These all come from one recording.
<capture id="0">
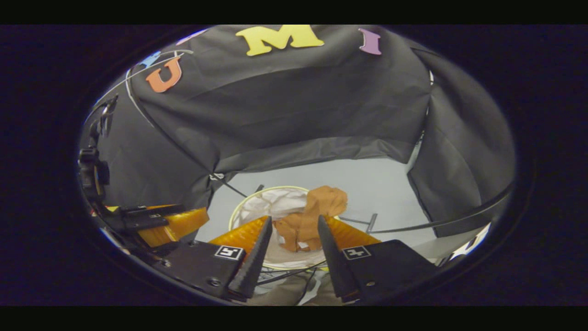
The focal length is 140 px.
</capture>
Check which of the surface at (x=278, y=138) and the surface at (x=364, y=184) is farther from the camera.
The more distant is the surface at (x=278, y=138).
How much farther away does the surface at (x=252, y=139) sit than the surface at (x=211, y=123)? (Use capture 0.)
By about 283 mm.
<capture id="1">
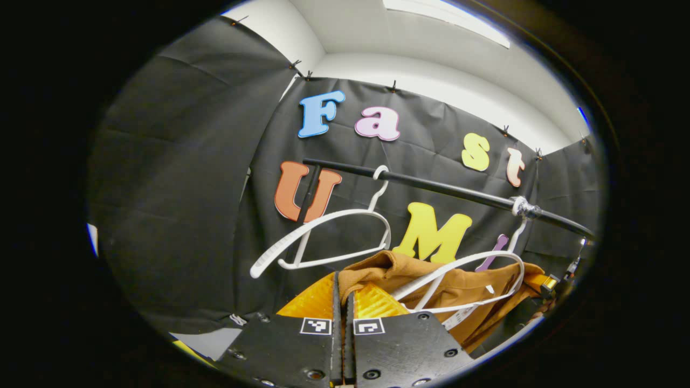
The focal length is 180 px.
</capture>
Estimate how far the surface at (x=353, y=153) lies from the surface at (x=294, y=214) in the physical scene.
Around 371 mm, point to point.
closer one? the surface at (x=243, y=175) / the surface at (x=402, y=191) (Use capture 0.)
Should be the surface at (x=402, y=191).
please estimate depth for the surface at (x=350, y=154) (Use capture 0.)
Its depth is about 992 mm.
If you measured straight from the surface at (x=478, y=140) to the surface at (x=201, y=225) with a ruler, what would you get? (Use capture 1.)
1313 mm or so.
